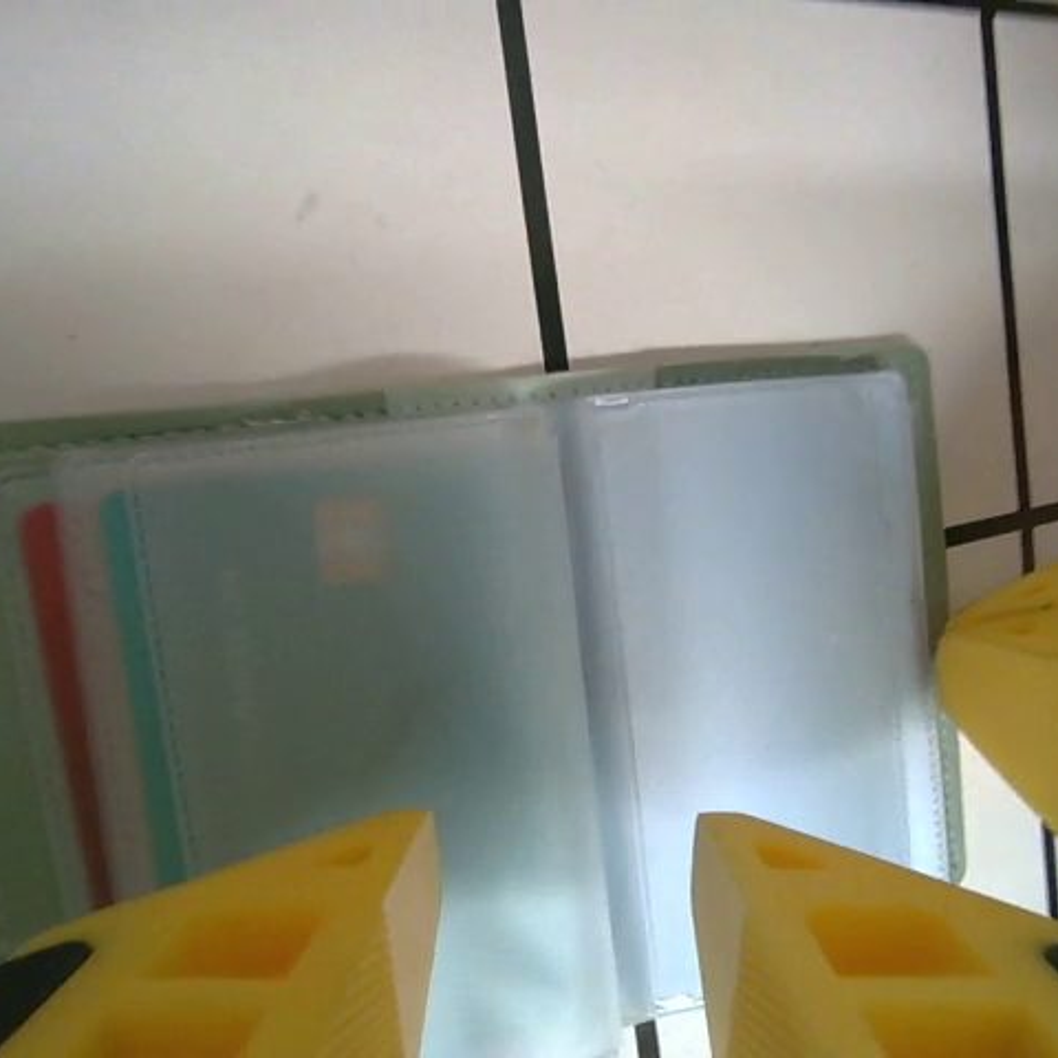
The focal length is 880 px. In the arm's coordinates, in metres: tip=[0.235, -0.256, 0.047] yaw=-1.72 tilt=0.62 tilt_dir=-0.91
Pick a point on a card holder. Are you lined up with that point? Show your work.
Card holder: at (512, 664)
Spot straight below the gripper: (460, 768)
Error right in the picture ≈ 0.008 m
Error up in the picture ≈ 0.014 m
Picture right, in the arm's axes = (cos(yaw), sin(yaw)) = (cos(-1.72), sin(-1.72)) = (-0.149, -0.989)
Picture up, in the arm's axes = (-sin(yaw), cos(yaw)) = (0.989, -0.149)
Move = error right × picture right + error up × picture up = 0.008 × (-0.149, -0.989) + 0.014 × (0.989, -0.149) = (0.013, -0.010) m
New position = tip + move = (0.235, -0.256) + (0.013, -0.010) = (0.248, -0.266) m
Length of the move = √(0.013² + (-0.010)²) = 0.016 m
Lined up (within 0.02 m)? 0.016 < 0.02, so yes
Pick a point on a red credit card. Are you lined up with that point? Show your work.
Red credit card: at (65, 679)
Spot straight below the gripper: (460, 768)
Error right in the picture ≈ -0.050 m
Error up in the picture ≈ 0.016 m
Picture right, in the arm's axes = (cos(yaw), sin(yaw)) = (cos(-1.72), sin(-1.72)) = (-0.149, -0.989)
Picture up, in the arm's axes = (-sin(yaw), cos(yaw)) = (0.989, -0.149)
Move = error right × picture right + error up × picture up = -0.050 × (-0.149, -0.989) + 0.016 × (0.989, -0.149) = (0.023, 0.047) m
New position = tip + move = (0.235, -0.256) + (0.023, 0.047) = (0.258, -0.209) m
Length of the move = √(0.023² + 0.047²) = 0.052 m
Lined up (within 0.02 m)? 0.052 ≥ 0.02, so no
